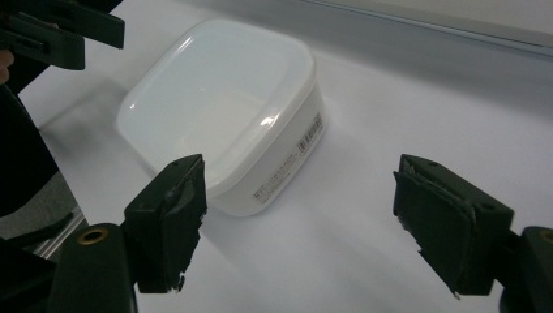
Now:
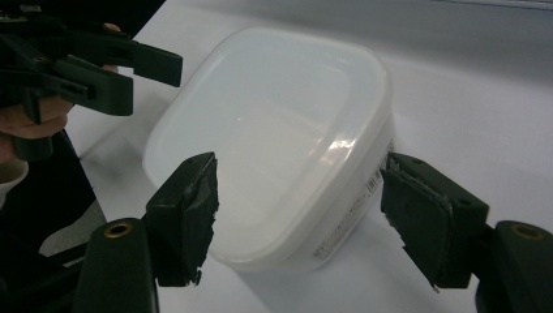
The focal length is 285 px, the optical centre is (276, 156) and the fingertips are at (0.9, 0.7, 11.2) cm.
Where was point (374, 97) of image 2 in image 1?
[301, 75]
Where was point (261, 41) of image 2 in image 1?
[221, 29]
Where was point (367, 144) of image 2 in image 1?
[293, 109]
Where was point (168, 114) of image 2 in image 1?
[139, 84]
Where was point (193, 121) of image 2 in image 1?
[162, 91]
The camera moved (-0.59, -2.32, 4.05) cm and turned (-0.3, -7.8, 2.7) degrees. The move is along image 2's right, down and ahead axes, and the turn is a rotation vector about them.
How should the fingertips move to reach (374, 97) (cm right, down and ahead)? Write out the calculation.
In image 1: (301, 75)
Lens distortion: small
Without the rotation = (301, 75) rotated by (0.3, 7.8, -2.7) degrees = (337, 70)
Parallax in x = 337 - 374 = -37 px
Pixels from centre = 337 - 276 = 61 px
Depth = (focal length * move right - pixels from centre * move ahead) / parallax = (285 * (-0.59) - 61 * 4.05) / (-37) = (-168.15 - 247.05) / (-37) = -415.2 / (-37) = 11.2 cm
Right of the camera = (x - centre x) * depth / focal length = (374 - 276) * 11.2 / 285 = 3.9 cm
Down from the camera = (y - centre y) * depth / focal length = (97 - 156) * 11.2 / 285 = -2.3 cm
Offset = (right, down, depth) - fingertips = (3.9, -2.3, 11.2) - (0.9, 0.7, 11.2) = (3.0, -3.0, 0.0) cm
Is that point where the fingertips would close? no
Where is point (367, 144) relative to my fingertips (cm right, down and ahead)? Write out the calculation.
In image 1: (293, 109)
Lens distortion: small
Without the rotation = (293, 109) rotated by (0.3, 7.8, -2.7) degrees = (330, 105)
Parallax in y = 105 - 144 = -39 px
Pixels from centre = 105 - 156 = -51 px
Depth = (focal length * move down - pixels from centre * move ahead) / parallax = (285 * (-2.32) - (-51) * 4.05) / (-39) = (-661.2 - (-206.55)) / (-39) = -454.65 / (-39) = 11.7 cm
Right of the camera = (x - centre x) * depth / focal length = (367 - 276) * 11.7 / 285 = 3.7 cm
Down from the camera = (y - centre y) * depth / focal length = (144 - 156) * 11.7 / 285 = -0.5 cm
Offset = (right, down, depth) - fingertips = (3.7, -0.5, 11.7) - (0.9, 0.7, 11.2) = (2.8, -1.2, 0.5) cm
Is that point where the fingertips would close? maybe
